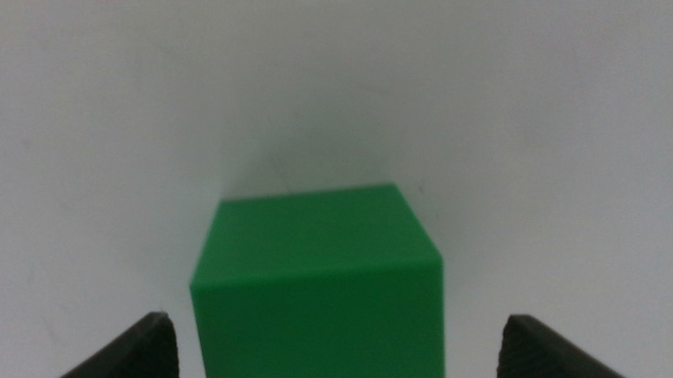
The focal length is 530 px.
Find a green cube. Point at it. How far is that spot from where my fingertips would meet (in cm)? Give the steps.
Where the fingertips would meet: at (340, 352), depth ~ 11.9 cm
Green cube: at (317, 306), depth ~ 10.3 cm
Ahead = object depth - fingertip depth = 10.3 - 11.9 = -1.6 cm
Right of the fingertips ~ -0.5 cm
Down from the fingertips ~ -1.3 cm
Distance = sqrt(ahead**2 + right**2 + down**2) = sqrt((-1.6)**2 + (-0.5)**2 + (-1.3)**2) = 2.1 cm
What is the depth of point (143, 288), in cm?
15.6
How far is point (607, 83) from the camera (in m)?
0.141
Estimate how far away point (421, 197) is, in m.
0.149
